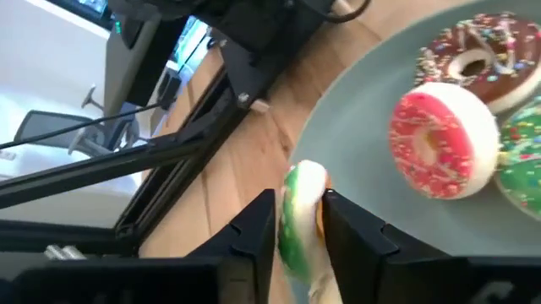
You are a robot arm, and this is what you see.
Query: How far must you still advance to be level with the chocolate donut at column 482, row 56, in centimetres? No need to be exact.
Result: 3 cm or so.
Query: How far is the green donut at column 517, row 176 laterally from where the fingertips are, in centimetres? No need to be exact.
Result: That's 8 cm right.
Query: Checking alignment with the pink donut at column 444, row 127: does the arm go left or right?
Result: That's right.
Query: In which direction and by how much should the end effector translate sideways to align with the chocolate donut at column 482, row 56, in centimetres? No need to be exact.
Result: It comes to 8 cm right.
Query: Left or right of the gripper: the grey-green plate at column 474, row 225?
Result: Right, judging by the image.
